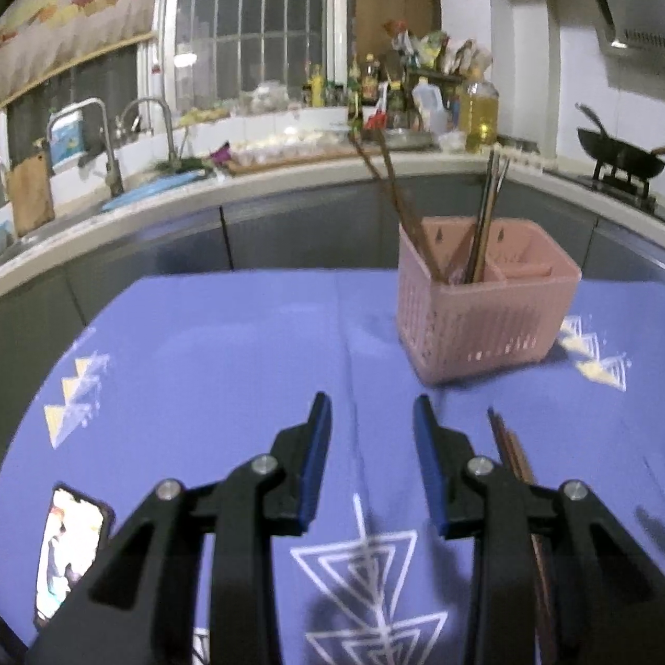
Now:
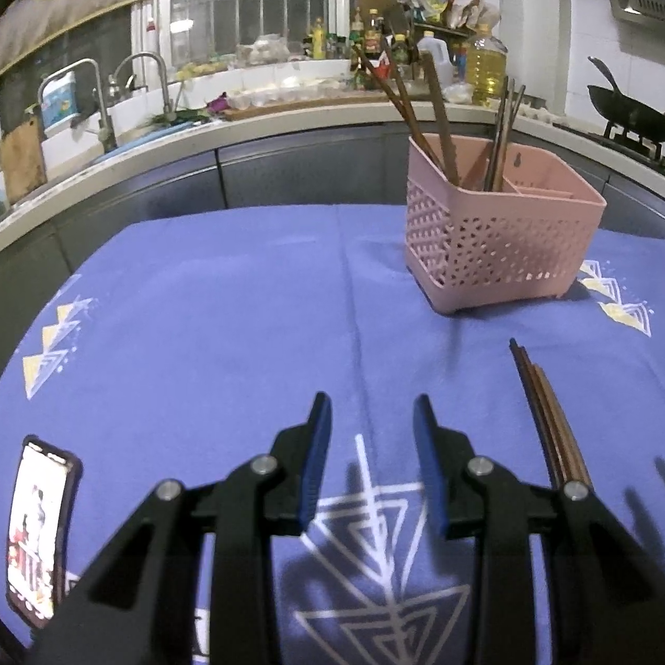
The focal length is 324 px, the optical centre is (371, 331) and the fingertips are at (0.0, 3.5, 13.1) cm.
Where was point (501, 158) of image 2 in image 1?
[484, 238]
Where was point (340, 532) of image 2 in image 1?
[337, 571]
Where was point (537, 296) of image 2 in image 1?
[517, 362]
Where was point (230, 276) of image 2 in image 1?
[239, 345]
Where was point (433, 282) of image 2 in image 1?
[421, 358]
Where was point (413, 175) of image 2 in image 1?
[402, 263]
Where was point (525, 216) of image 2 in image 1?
[501, 302]
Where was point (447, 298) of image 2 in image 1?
[433, 371]
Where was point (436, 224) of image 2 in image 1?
[422, 310]
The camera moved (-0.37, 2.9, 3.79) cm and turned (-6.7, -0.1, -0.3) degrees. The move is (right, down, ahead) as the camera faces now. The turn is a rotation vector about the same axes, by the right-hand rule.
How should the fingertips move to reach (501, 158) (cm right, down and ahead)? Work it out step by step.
Match in image 1: (484, 238)
Lens distortion: too large to triangulate
Depth by eye ≈ 23.4 cm
Right of the camera ≈ 11.1 cm
Down from the camera ≈ -14.9 cm
Offset = (right, down, depth) - fingertips = (11.1, -14.9, 23.4) - (0.0, 3.5, 13.1) = (11.1, -18.4, 10.3) cm
Would closing now pinch that exact spot? no
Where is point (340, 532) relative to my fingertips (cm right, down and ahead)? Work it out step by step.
Match in image 1: (337, 571)
Lens distortion: too large to triangulate
Depth by eye ≈ 13.9 cm
Right of the camera ≈ -1.6 cm
Down from the camera ≈ 10.1 cm
Offset = (right, down, depth) - fingertips = (-1.6, 10.1, 13.9) - (0.0, 3.5, 13.1) = (-1.6, 6.6, 0.8) cm
Would closing now pinch that exact spot? no
